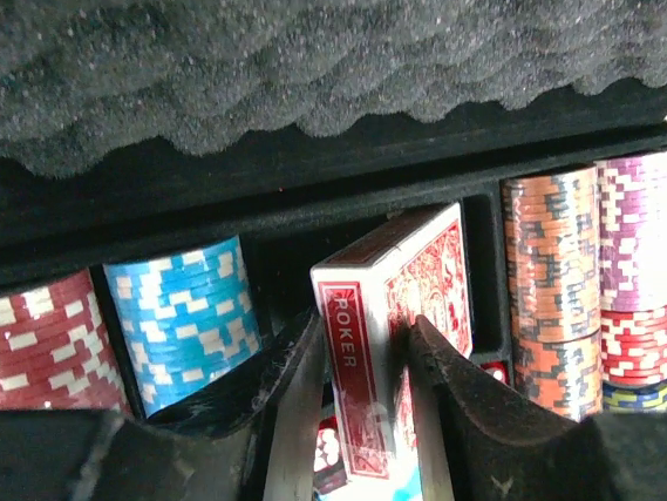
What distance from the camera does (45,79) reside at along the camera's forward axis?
0.094 m

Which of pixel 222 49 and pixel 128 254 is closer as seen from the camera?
pixel 222 49

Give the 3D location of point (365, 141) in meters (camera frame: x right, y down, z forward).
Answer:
(0.010, -0.034, 0.159)

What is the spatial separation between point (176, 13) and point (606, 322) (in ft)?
0.706

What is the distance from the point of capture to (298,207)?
0.157 meters

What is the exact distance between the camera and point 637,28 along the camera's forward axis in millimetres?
131

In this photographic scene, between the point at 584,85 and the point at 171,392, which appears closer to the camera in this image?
the point at 171,392

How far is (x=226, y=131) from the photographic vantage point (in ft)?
0.453

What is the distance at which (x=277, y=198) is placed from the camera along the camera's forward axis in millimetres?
158

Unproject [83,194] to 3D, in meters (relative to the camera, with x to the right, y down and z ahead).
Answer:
(-0.064, -0.015, 0.136)

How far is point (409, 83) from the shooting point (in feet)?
0.449

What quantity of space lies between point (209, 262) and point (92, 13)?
78 mm

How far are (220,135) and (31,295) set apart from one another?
0.205 ft

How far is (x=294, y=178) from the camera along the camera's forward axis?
0.512ft

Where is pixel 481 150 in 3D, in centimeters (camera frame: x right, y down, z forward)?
(5.3, -3.5, 17.8)

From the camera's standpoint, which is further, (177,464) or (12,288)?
(12,288)

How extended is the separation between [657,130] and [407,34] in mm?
164

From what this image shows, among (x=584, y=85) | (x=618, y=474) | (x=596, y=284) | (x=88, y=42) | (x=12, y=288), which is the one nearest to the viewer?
(x=618, y=474)

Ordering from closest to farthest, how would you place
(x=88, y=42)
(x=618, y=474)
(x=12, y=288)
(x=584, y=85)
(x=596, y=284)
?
(x=618, y=474)
(x=88, y=42)
(x=12, y=288)
(x=584, y=85)
(x=596, y=284)

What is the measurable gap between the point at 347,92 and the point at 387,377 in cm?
7.5

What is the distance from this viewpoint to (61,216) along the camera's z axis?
0.137 m

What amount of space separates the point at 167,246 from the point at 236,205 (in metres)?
0.023

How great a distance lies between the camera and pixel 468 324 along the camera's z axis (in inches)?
7.96
